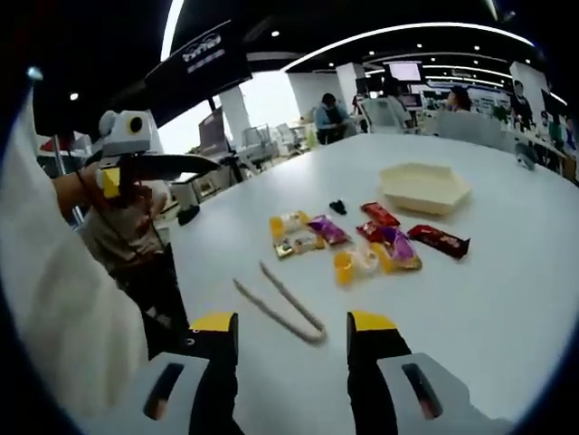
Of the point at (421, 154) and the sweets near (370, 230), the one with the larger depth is the point at (421, 154).
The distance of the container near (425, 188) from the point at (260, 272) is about 35.4 centimeters.
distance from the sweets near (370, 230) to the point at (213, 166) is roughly 24.0 centimeters
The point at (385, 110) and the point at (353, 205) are 172.0 centimeters apart.
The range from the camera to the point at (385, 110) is 145.3 centimeters.
